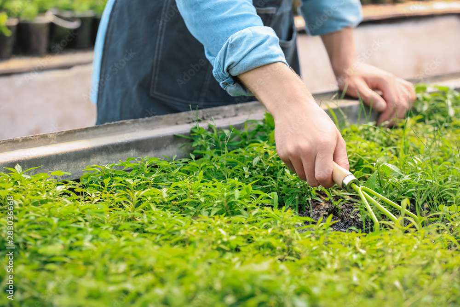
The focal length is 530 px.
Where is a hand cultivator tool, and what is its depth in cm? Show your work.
Pixel: (368, 195)
Opposite edges: (332, 172), (416, 225)
Apparent size = sqrt((416 - 332)^2 + (225 - 172)^2) = 99 px
Physical size: about 15.0 cm
Distance from the camera = focal length * physical size / apparent size = 530 * 15.0 / 99 = 80.3 cm
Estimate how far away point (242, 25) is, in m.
0.87
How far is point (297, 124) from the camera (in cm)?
81.4
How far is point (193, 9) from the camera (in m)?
0.90
